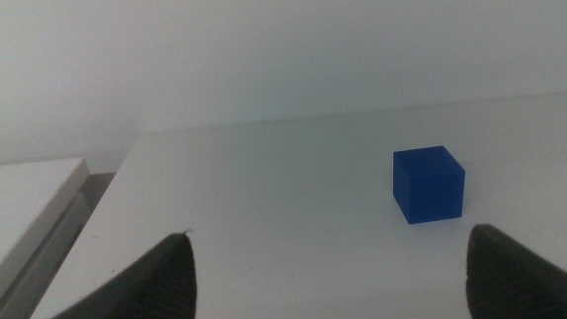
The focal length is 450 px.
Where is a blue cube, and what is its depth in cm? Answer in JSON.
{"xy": [429, 173], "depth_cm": 39.0}
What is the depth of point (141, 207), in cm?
46.9
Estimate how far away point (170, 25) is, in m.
0.566
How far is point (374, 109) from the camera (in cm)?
64.1
